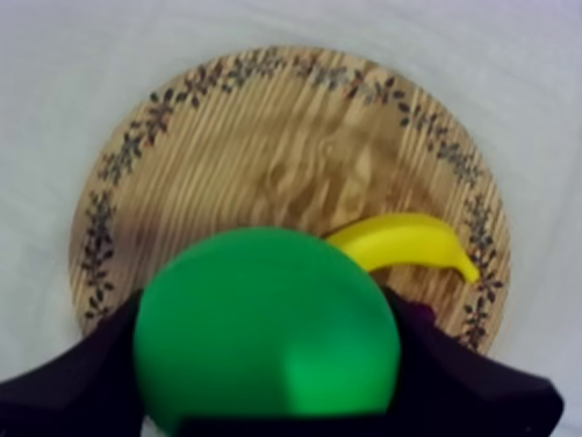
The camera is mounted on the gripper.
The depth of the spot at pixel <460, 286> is 321 mm.
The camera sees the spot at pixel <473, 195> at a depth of 318 mm.
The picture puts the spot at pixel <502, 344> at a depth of 329 mm.
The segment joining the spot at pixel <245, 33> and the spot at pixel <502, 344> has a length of 319 mm.
